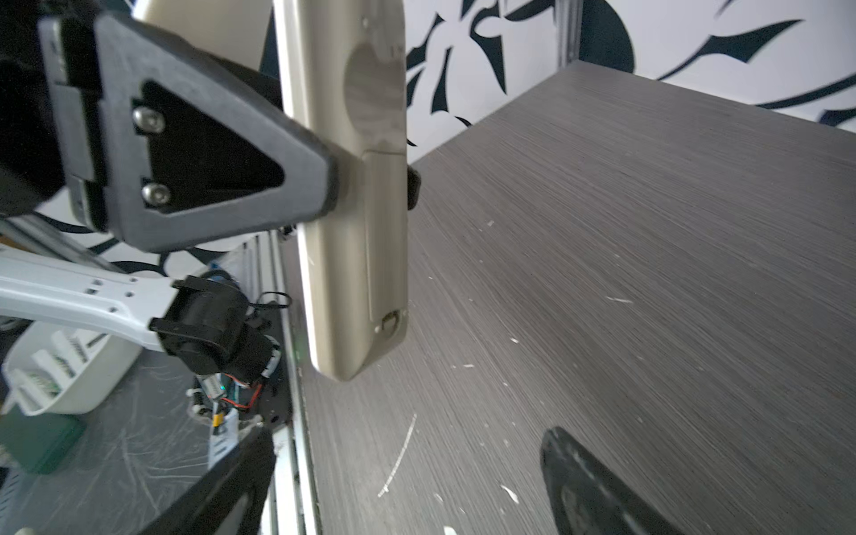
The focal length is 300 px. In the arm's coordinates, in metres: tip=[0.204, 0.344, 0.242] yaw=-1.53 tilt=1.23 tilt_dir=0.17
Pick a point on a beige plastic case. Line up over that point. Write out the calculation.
Beige plastic case: pixel (340, 39)
Spot straight below the gripper: (496, 515)
Offset right in the picture ~ 0.010 m, after correcting for the viewing angle (in raw pixels, the point is left of the landing spot)
Offset up in the picture ~ 0.077 m
Picture right, in the arm's axes = (cos(yaw), sin(yaw)) = (cos(-1.53), sin(-1.53)) = (0.041, -0.999)
Picture up, in the arm's axes = (-sin(yaw), cos(yaw)) = (0.999, 0.041)
Move = offset right * picture right + offset up * picture up = 0.010 * (0.041, -0.999) + 0.077 * (0.999, 0.041) = (0.077, -0.007) m
Goal = tip + move = (0.204, 0.344) + (0.077, -0.007) = (0.281, 0.337) m
Distance to move = sqrt(0.077**2 + (-0.007)**2) = 0.077 m
Lined up already (within 0.02 m)? 0.077 >= 0.02, so no
